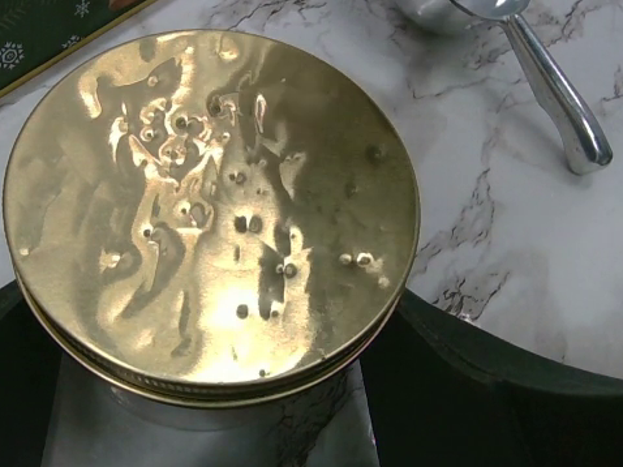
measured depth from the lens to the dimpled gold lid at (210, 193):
9.8 cm
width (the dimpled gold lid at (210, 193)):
7.7 cm
